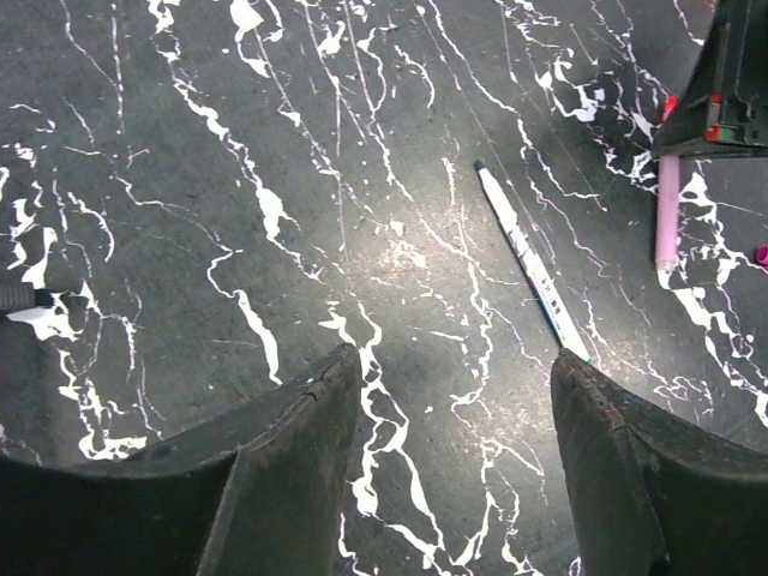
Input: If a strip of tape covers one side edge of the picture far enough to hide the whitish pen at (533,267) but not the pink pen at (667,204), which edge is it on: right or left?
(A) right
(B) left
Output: B
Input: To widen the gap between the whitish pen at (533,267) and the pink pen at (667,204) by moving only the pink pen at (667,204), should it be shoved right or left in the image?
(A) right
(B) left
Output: A
